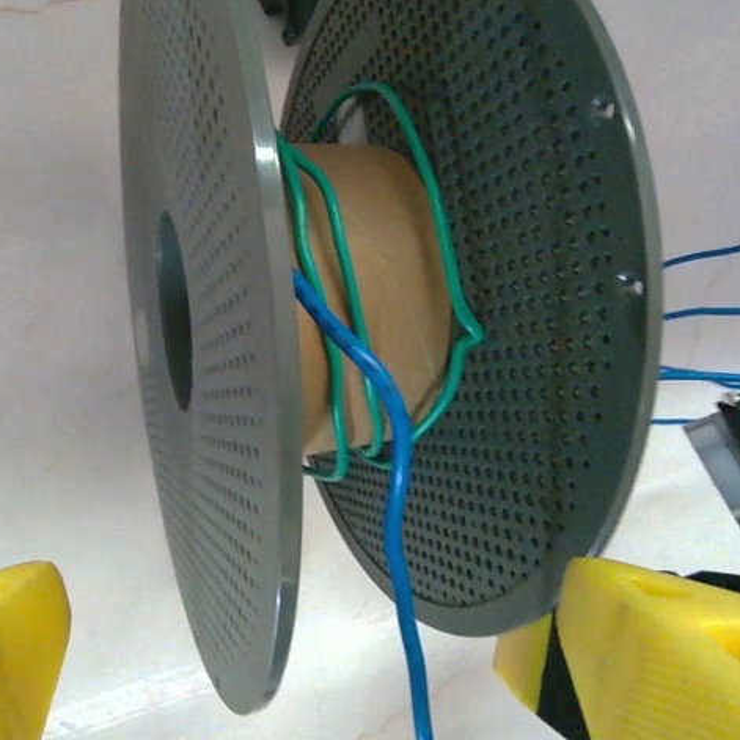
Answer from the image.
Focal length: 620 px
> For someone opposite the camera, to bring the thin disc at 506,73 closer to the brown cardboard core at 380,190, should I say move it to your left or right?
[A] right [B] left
A
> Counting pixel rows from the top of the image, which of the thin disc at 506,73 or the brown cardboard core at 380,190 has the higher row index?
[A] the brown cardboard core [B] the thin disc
A
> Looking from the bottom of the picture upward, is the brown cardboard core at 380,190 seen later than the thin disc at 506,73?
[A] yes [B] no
B
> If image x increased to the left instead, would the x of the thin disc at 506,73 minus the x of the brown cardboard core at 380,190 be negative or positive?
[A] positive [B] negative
B
